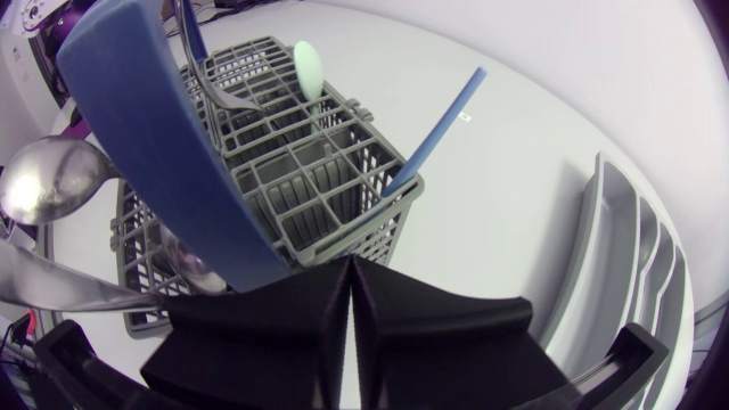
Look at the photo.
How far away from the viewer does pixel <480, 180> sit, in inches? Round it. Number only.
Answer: 11
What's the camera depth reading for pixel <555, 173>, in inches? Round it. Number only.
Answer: 11
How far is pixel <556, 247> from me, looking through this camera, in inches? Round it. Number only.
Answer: 8
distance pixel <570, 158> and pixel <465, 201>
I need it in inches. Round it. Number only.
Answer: 9
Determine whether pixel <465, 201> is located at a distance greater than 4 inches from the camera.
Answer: Yes.
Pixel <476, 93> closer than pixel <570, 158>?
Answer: No.
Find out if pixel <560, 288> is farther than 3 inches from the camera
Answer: Yes.
